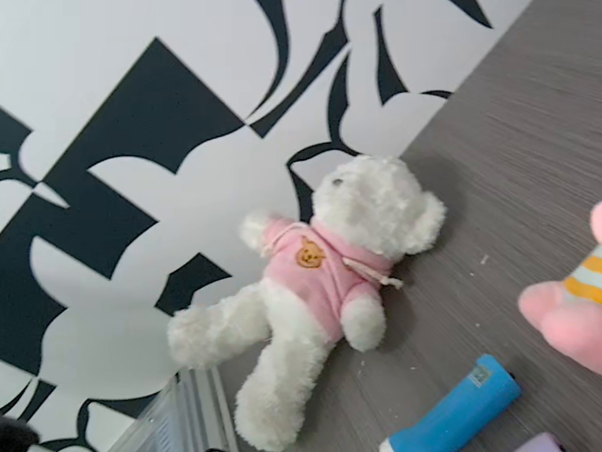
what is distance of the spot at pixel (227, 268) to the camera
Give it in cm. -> 76.3 cm.
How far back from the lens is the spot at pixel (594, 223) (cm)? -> 37.4 cm.
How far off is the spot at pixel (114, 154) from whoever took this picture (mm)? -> 677 mm.
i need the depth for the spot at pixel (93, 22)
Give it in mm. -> 626 mm.
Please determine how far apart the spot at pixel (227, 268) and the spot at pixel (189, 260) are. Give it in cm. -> 5.1 cm.
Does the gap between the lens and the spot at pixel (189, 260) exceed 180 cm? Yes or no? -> No.
